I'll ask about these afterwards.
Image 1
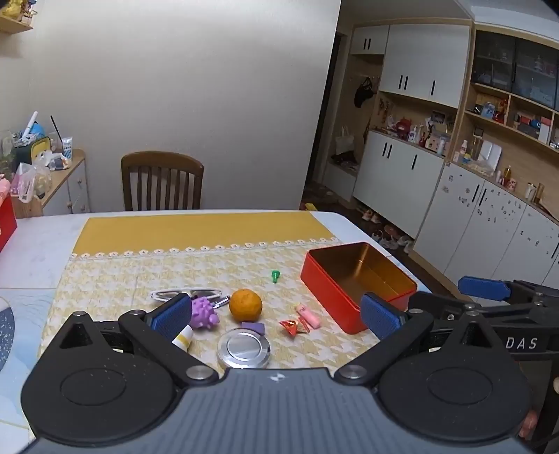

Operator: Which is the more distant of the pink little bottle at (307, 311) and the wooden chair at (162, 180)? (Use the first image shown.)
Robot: wooden chair
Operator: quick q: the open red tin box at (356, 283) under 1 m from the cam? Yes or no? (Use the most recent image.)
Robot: Yes
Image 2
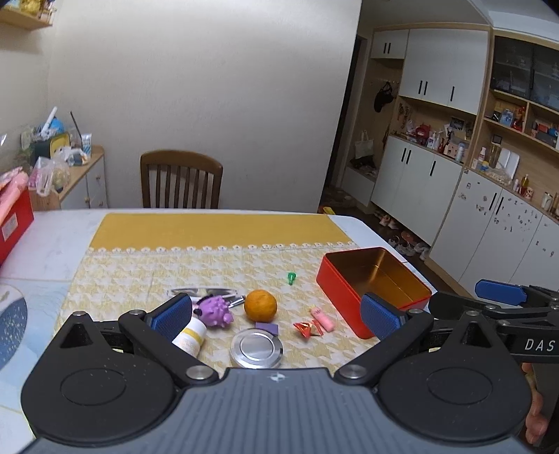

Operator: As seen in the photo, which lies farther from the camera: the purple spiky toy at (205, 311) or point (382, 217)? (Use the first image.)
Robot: point (382, 217)
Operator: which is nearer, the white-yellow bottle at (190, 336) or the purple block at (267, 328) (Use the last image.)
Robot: white-yellow bottle
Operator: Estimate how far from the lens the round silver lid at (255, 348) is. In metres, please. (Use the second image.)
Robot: 0.35
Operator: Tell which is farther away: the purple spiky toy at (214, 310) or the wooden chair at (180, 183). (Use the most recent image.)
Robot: wooden chair
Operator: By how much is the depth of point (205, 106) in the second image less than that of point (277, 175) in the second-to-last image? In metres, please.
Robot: 0.38
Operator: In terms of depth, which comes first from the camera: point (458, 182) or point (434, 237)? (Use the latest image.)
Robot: point (458, 182)
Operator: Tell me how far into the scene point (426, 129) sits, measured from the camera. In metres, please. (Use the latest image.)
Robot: 2.34
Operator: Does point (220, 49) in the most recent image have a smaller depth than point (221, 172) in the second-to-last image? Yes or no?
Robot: Yes
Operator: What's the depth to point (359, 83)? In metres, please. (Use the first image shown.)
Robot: 2.87
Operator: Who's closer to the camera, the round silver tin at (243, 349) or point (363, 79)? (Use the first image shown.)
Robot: round silver tin at (243, 349)
